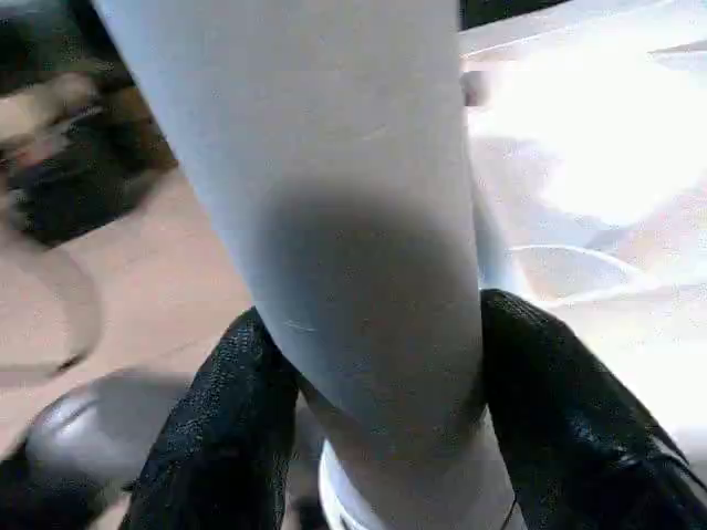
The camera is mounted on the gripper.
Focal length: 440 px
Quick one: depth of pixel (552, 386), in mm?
69 mm

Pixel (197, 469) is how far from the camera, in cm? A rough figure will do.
6 cm

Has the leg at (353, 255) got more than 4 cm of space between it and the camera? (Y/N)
Y

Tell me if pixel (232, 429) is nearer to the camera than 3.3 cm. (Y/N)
N

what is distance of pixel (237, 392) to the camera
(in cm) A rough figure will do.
7 cm

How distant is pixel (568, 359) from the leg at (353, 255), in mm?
41 mm

